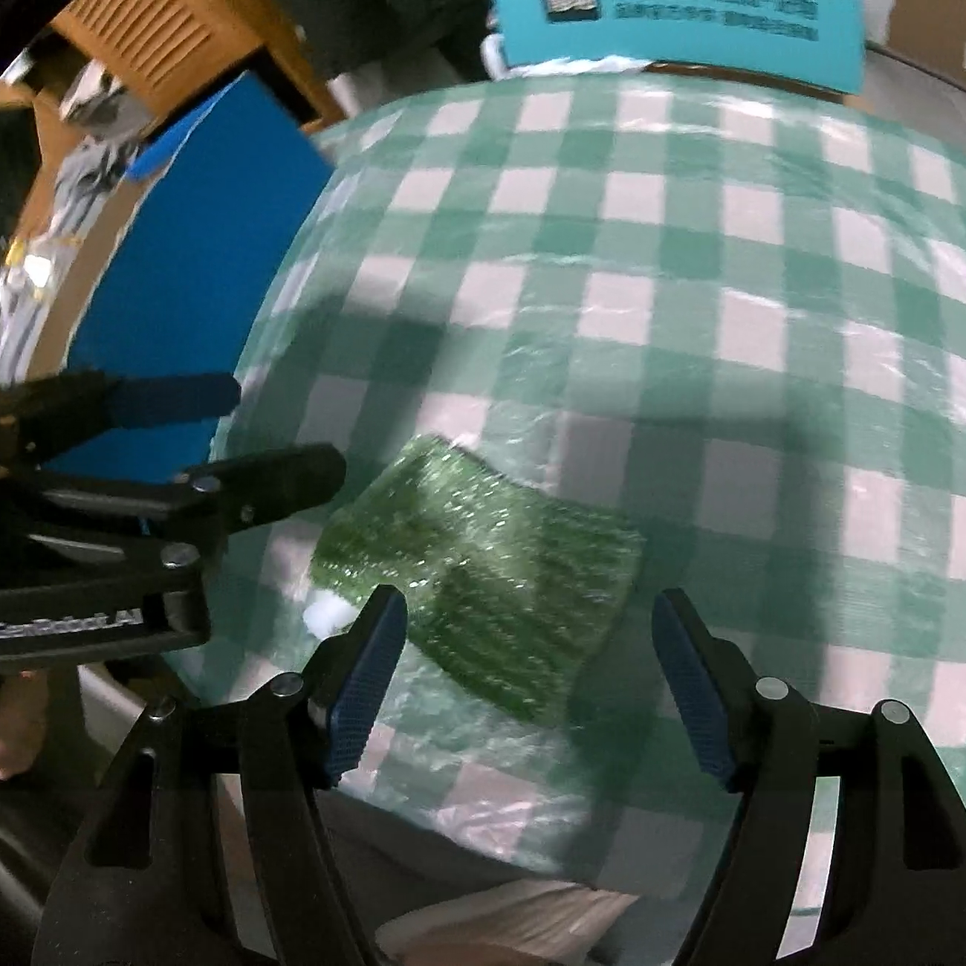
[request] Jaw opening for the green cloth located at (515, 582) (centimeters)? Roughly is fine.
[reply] 7
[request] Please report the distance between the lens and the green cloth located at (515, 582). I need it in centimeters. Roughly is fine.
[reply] 17
